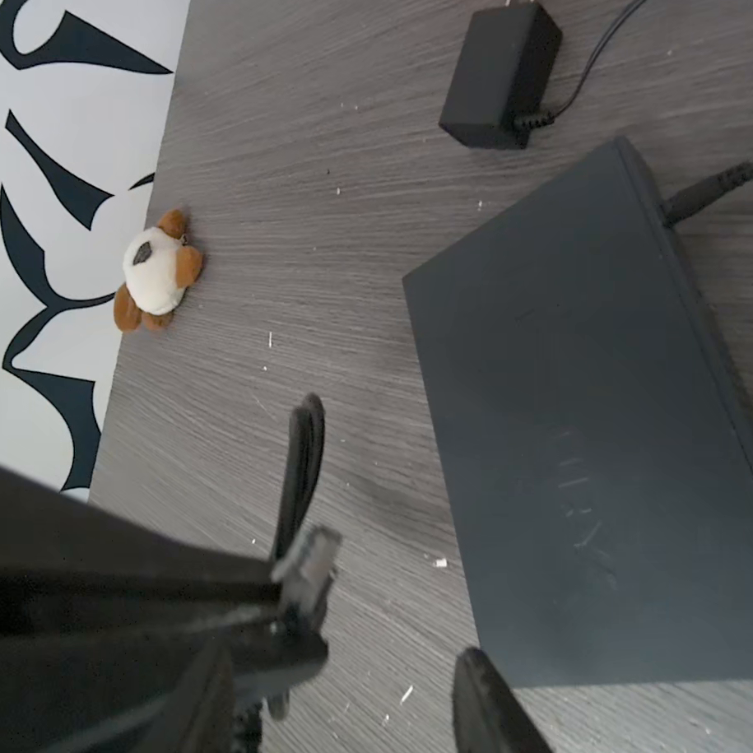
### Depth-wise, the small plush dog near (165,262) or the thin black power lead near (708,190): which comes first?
Between the small plush dog near (165,262) and the thin black power lead near (708,190), the one closer to the camera is the thin black power lead.

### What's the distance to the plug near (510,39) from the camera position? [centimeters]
The plug near (510,39) lies at roughly 23.3 cm from the camera.

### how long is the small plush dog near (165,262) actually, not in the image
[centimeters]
At its longest, the small plush dog near (165,262) measures roughly 10.1 cm.

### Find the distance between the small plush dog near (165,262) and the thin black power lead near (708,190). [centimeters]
A straight line from the small plush dog near (165,262) to the thin black power lead near (708,190) would be 37.2 cm long.

